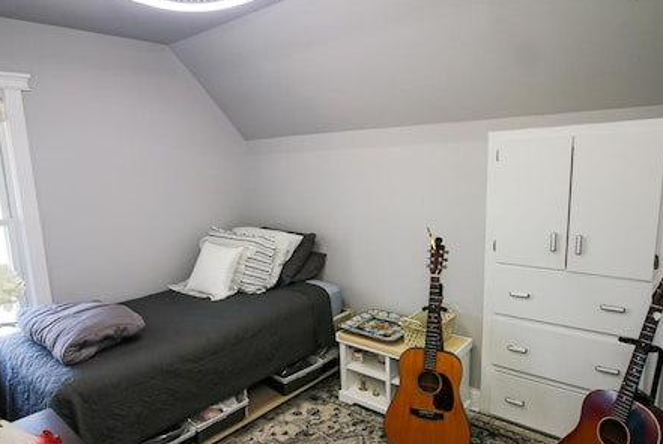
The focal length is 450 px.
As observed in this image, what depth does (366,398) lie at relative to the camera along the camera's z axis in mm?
2722

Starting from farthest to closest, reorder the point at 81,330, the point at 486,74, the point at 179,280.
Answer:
1. the point at 179,280
2. the point at 486,74
3. the point at 81,330

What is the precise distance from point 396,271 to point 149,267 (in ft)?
5.66

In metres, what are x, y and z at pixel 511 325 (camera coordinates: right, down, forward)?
(0.96, 0.56, 2.50)

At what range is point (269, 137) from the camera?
364 centimetres

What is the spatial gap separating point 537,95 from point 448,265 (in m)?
1.03

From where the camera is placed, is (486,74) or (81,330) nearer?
(81,330)

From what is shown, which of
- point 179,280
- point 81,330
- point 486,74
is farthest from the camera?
point 179,280

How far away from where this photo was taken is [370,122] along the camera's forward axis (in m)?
3.00

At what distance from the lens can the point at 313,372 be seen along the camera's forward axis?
9.65ft

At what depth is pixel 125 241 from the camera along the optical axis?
2.97 meters

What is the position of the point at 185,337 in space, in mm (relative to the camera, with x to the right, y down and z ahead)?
(-758, 600, 2256)

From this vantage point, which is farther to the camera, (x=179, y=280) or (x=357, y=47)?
(x=179, y=280)

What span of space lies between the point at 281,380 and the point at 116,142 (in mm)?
1881

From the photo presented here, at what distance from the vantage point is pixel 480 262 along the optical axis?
267 cm

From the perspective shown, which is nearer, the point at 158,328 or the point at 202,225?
the point at 158,328

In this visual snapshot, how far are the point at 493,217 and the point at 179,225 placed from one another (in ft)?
7.09

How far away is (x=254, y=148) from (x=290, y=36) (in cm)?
130

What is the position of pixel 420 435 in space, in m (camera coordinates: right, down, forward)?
(0.41, 1.01, 2.13)

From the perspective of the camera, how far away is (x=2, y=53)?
239cm

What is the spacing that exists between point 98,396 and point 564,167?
2365mm

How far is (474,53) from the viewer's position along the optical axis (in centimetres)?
228

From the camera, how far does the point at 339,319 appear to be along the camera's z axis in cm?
315
